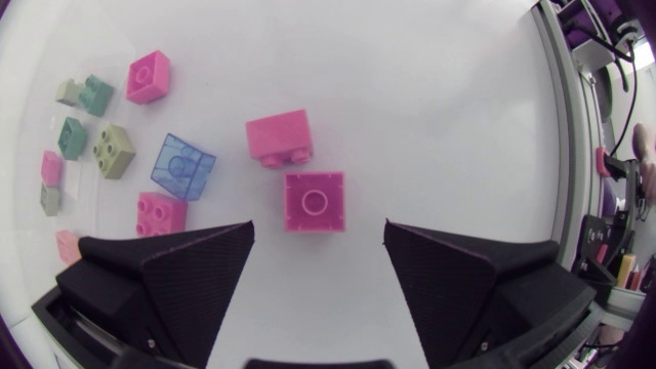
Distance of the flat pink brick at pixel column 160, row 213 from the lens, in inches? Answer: 4.8
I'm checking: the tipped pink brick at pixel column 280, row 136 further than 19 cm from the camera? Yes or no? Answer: no
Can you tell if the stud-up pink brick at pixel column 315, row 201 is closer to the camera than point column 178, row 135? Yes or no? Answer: yes
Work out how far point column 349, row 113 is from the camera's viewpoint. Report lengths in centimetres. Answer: 14.4
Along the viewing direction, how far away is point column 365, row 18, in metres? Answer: 0.149
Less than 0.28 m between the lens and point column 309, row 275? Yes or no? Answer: yes
